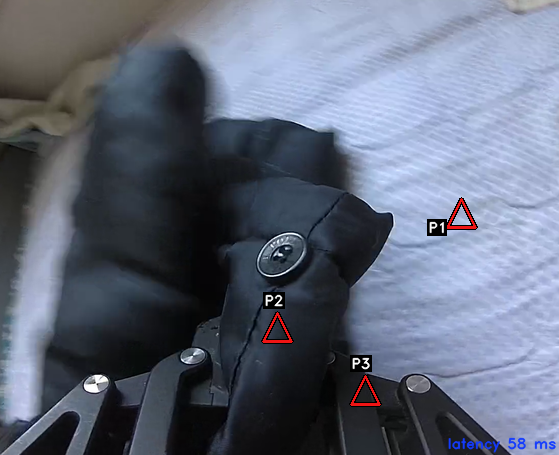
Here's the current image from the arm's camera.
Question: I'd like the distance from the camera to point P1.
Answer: 157 mm

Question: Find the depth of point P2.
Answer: 78 mm

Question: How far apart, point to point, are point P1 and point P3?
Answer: 126 mm

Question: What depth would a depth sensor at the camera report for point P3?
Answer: 72 mm

